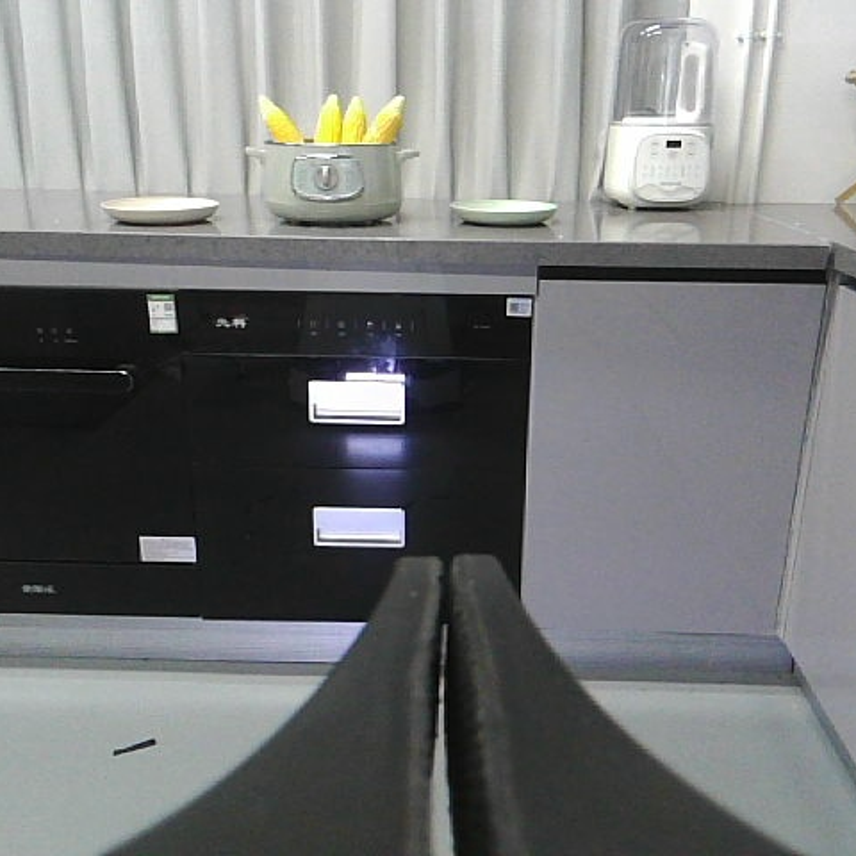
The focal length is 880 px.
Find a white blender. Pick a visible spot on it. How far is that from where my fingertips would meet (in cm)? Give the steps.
Where the fingertips would meet: pixel (451, 622), depth ≈ 12.0 cm
White blender: pixel (657, 159), depth ≈ 175.2 cm
Ahead = object depth - fingertip depth = 175.2 - 12.0 = 163.2 cm
Right of the fingertips ≈ 40.5 cm
Down from the fingertips ≈ -50.8 cm
Total distance = √(ahead² + right² + down²) = √(163.2² + 40.5² + (-50.8)²) = 175.7 cm
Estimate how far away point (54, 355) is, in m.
1.48
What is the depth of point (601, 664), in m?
1.67
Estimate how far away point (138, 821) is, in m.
1.32
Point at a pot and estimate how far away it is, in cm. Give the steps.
Location: (312, 182)
Edge pixels: (263, 181), (401, 185)
Apparent size = √((401 - 263)² + (185 - 181)²) = 138 px
Actual size ≈ 23.5 cm
Depth = focal length · actual size / apparent size = 880 · 23.5 / 138 = 149.9 cm
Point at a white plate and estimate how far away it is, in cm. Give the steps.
Location: (138, 209)
Edge pixels: (106, 210), (214, 210)
Apparent size = 214 - 106 = 108 px
Actual size ≈ 17.5 cm
Depth = focal length · actual size / apparent size = 880 · 17.5 / 108 = 142.6 cm
